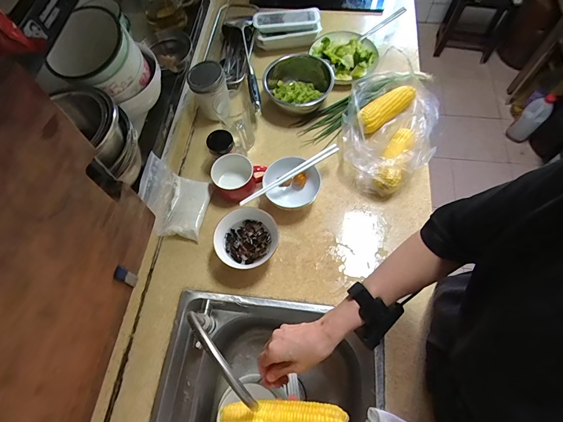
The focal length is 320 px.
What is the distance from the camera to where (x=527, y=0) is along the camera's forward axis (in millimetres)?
1608

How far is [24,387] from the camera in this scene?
1.105 ft

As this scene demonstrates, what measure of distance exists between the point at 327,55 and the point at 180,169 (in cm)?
47.4

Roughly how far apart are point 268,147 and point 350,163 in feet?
0.670

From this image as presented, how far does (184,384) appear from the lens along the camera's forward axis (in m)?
0.584

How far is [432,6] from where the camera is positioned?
1.861 metres

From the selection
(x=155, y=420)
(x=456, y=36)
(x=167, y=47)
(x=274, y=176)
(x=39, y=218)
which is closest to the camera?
(x=39, y=218)

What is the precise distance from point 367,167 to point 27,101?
564 millimetres

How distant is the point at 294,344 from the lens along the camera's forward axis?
17.24 inches

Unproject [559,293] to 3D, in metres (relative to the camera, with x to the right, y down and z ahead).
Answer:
(0.219, 0.065, 0.253)

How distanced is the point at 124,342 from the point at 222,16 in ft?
2.815

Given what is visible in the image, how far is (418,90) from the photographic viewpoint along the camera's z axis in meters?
0.780

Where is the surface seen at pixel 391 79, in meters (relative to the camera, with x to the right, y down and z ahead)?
(0.269, -0.322, 0.785)

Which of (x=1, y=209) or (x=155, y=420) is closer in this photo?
(x=1, y=209)

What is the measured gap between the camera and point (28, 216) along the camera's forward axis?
1.024ft

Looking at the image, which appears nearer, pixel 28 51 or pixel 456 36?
pixel 28 51

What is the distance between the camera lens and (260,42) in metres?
0.867

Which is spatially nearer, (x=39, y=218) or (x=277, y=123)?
(x=39, y=218)

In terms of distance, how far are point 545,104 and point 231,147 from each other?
1.542 metres

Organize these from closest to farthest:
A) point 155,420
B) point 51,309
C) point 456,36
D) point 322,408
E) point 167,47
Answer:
point 51,309, point 322,408, point 155,420, point 167,47, point 456,36

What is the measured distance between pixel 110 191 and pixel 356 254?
18.15 inches

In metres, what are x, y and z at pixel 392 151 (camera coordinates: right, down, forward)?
(0.246, -0.131, 0.713)

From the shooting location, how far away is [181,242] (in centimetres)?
68.5
